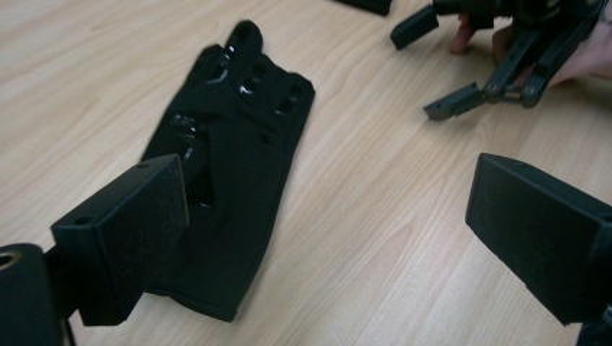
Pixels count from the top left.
[request] I need to know which is nearer the camera, the black glove near column 233, row 137 or the surface at column 124, row 270.
[reply] The surface at column 124, row 270
[request] Report the depth value at the surface at column 449, row 286. No need to be exact.
[reply] About 20 centimetres
[request] Depth check: is the surface at column 25, row 94 in front of the surface at column 507, row 117 from the camera's point of view?
[reply] Yes
[request] camera to the surface at column 319, row 16 distance pls
No need to be exact.
[reply] About 30 centimetres
[request] What's the distance to the surface at column 413, row 206 from the camera position? No need to be exact.
[reply] About 22 centimetres
[request] What's the z-distance of the surface at column 81, row 36 from the camera? No need to be exact.
[reply] About 26 centimetres
